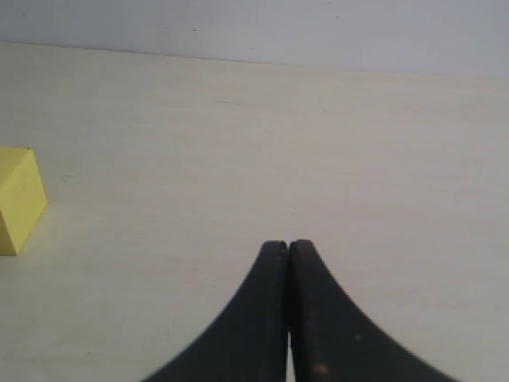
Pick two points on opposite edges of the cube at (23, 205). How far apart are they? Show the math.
True size: about 7.3 cm
Opposite edges: (23, 147), (23, 246)
Size in pixels = 246 - 147 = 99 px
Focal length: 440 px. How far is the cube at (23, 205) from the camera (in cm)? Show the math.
Distance from the camera = focal length * true size / size in pixels = 440 * 7.3 / 99 = 32.4 cm
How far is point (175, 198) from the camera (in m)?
0.385
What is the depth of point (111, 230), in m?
0.344
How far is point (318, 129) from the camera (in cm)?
50.7
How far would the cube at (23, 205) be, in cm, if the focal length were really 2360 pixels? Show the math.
Distance from the camera = focal length * true size / size in pixels = 2360 * 7.3 / 99 = 174.0 cm
